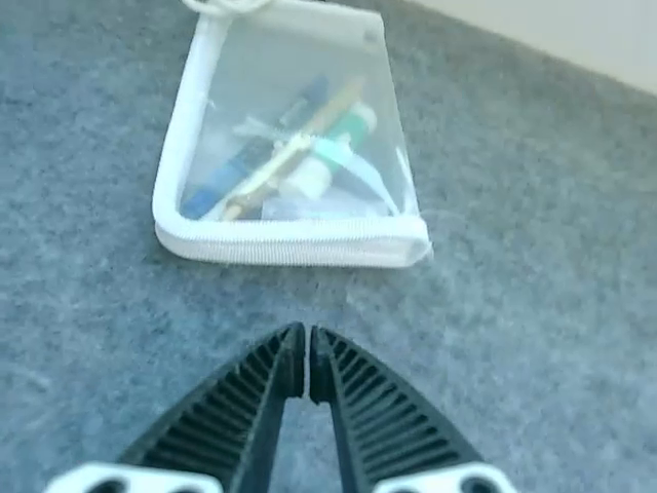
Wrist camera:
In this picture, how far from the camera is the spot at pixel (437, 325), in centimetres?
It's about 21 centimetres away.
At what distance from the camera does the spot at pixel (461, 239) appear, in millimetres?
Close to 241 millimetres.
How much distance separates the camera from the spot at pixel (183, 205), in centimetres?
About 22 centimetres.
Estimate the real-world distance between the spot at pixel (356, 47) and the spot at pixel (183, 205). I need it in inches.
Just about 8 inches.
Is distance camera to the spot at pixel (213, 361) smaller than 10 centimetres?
nope
